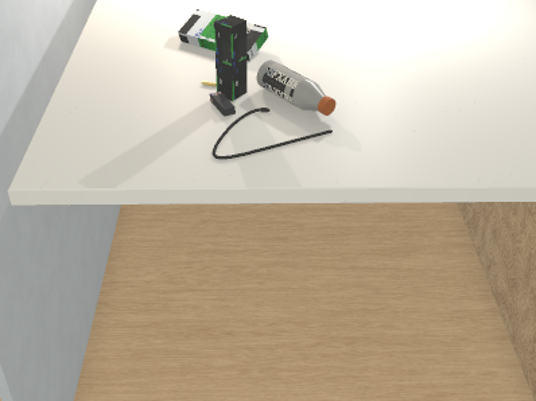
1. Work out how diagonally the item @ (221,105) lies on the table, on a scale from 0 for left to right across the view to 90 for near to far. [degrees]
63 degrees.
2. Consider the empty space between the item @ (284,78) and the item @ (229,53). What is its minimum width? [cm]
1.8cm.
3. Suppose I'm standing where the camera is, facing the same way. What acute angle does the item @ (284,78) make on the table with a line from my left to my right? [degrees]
48 degrees.
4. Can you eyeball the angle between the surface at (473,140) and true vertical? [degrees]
90 degrees.
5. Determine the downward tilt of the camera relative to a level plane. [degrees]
38 degrees.
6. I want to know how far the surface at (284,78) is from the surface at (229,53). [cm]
10.3cm.
